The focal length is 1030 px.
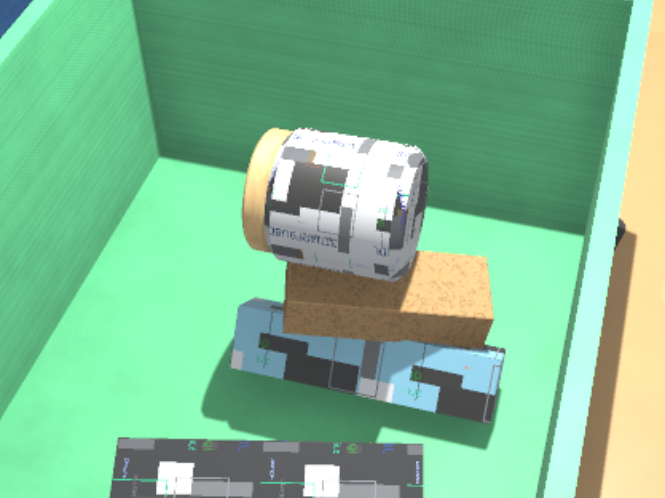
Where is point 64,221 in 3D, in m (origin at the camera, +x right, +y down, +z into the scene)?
(-0.197, -0.020, 0.777)

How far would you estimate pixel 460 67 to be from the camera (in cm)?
77.1

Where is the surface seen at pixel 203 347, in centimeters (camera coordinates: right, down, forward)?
(-9.6, 7.3, 77.6)

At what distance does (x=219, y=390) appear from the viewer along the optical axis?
0.749 meters

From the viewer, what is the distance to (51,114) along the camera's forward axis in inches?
28.76

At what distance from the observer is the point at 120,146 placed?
33.19 inches

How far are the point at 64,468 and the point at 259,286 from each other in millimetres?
201

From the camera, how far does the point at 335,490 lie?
0.562m

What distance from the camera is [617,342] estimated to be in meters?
0.768

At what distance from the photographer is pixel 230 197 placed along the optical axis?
0.884 metres

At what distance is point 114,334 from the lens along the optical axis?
788 millimetres

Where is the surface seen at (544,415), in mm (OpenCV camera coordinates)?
(150, 118, 722)

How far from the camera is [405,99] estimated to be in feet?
2.652
